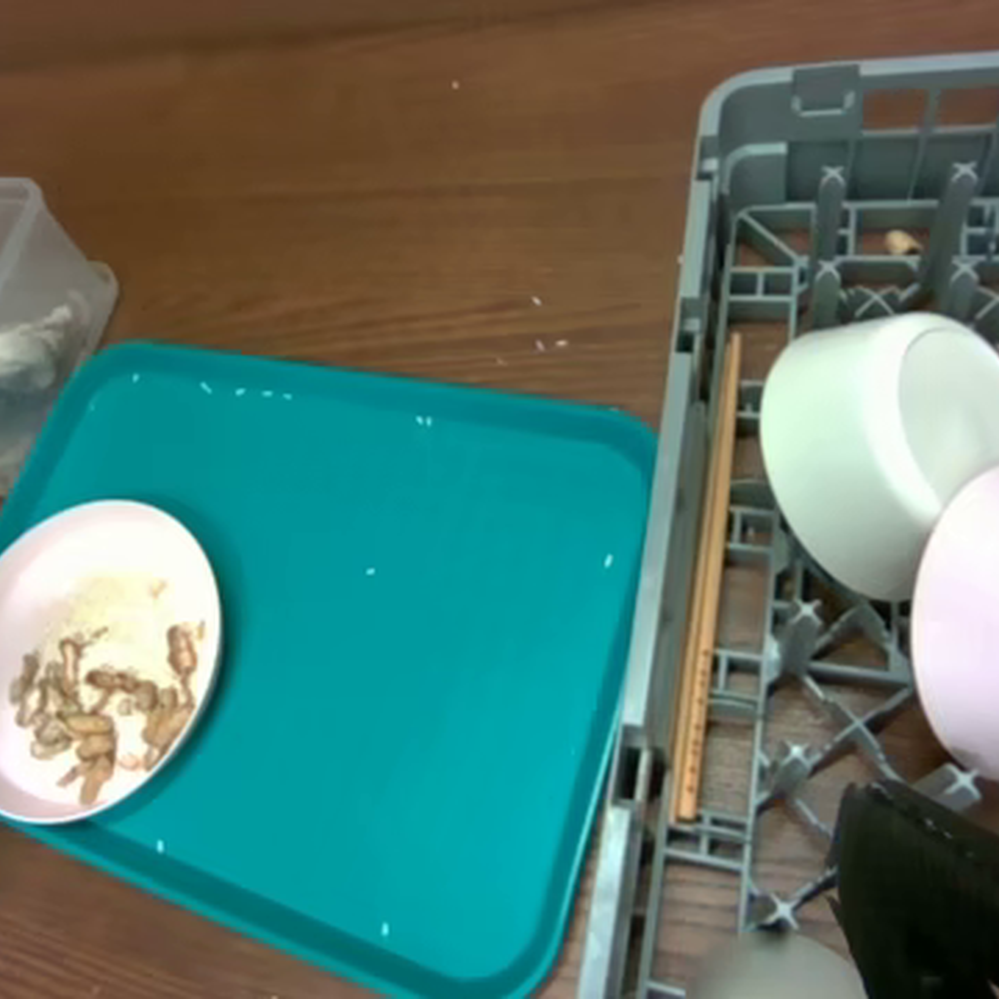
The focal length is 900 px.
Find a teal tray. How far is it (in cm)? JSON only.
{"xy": [414, 511], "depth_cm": 50.5}
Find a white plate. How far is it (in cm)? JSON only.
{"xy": [115, 539], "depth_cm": 55.4}
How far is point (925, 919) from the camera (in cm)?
7.9
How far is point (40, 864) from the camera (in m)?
0.486
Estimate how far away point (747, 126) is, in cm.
45.6
